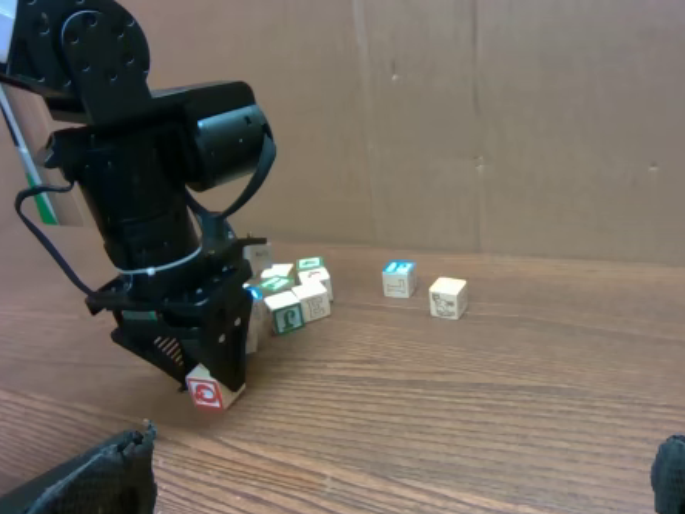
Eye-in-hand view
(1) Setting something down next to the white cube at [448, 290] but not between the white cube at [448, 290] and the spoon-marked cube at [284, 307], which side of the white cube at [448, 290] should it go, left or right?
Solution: right
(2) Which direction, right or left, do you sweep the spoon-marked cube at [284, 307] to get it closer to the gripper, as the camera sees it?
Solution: right
